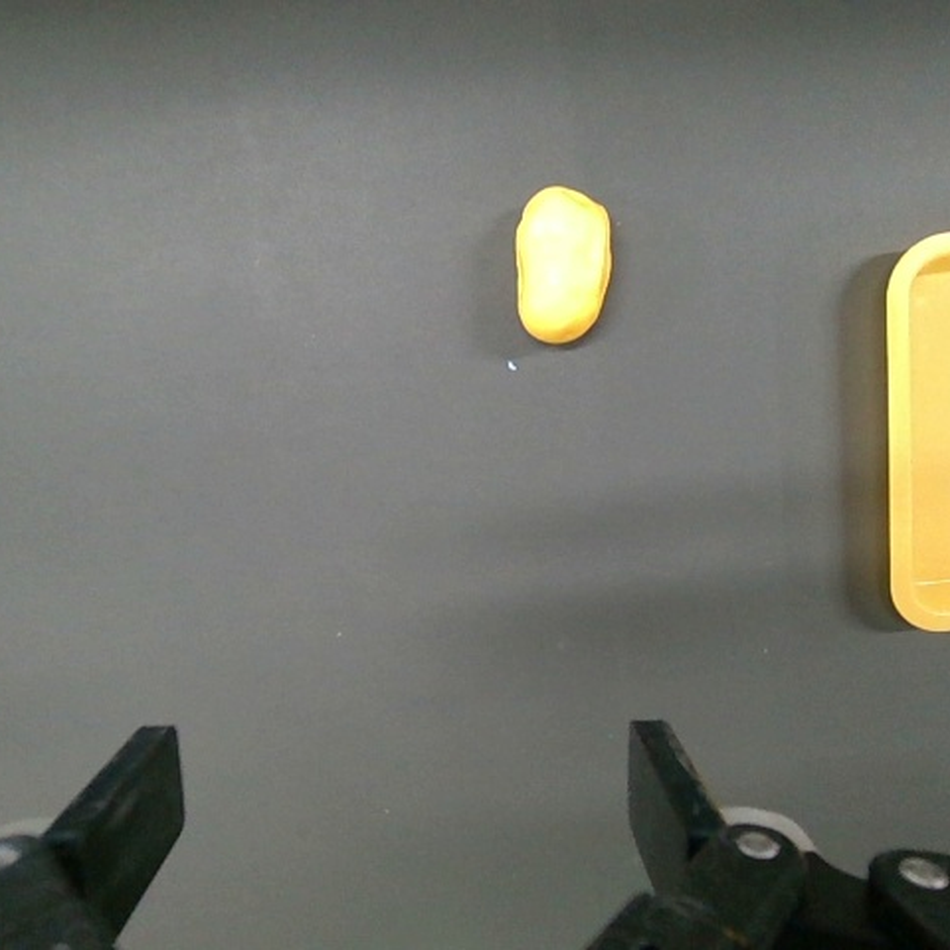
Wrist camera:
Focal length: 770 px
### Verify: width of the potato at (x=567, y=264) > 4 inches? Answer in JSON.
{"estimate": false}

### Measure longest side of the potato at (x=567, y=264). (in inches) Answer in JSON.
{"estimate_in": 3.7}

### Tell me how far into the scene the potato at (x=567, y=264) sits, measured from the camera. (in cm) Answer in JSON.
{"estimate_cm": 45.8}

